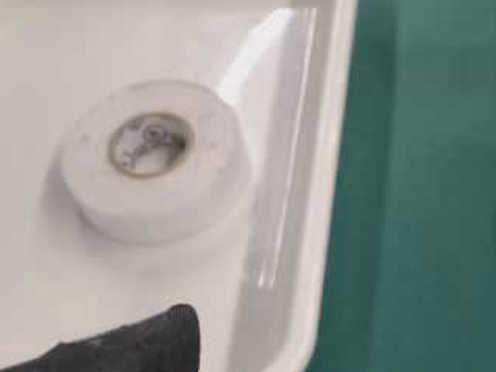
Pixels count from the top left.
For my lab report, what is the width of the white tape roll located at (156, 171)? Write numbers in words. seventy-four millimetres
